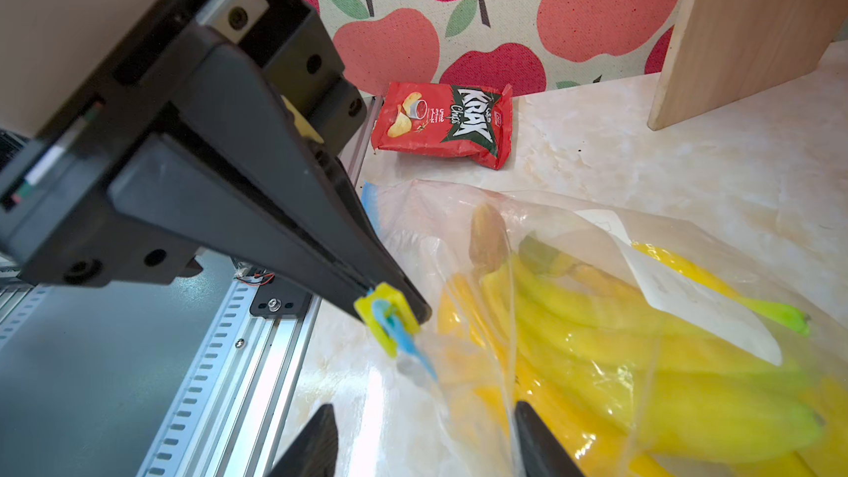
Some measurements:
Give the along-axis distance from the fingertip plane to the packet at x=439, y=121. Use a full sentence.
Measured along the approach axis, the fingertips are short of the packet at x=439, y=121 by 16.6 inches.

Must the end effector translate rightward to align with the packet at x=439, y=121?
yes

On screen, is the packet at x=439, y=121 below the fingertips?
No.

